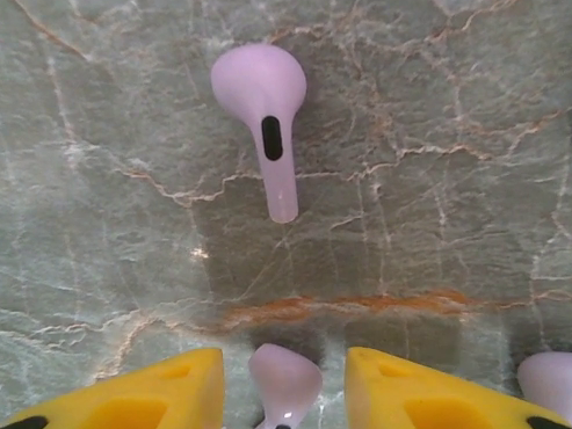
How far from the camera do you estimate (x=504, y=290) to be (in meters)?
0.090

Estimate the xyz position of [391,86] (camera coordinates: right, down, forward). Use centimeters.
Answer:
(1.9, -2.3, 8.0)

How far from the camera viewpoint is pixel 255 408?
0.111 metres

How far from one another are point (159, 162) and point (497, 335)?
3.07 inches

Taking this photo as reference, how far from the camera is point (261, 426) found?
0.353ft

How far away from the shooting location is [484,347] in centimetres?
9.5

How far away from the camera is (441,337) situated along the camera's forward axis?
0.315ft

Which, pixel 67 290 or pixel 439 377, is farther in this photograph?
pixel 67 290

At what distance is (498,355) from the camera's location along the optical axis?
0.095 m

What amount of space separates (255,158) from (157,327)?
49 mm

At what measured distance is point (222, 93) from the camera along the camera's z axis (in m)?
0.077

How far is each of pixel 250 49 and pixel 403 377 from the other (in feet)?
0.198

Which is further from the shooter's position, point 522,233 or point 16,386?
point 16,386

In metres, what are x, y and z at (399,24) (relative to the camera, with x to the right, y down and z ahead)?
(0.020, -0.033, 0.077)

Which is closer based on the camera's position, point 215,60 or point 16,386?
point 215,60

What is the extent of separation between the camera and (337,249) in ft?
0.306

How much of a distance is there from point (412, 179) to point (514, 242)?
23 millimetres

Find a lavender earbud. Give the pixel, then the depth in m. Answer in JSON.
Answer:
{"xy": [282, 395], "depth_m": 0.096}
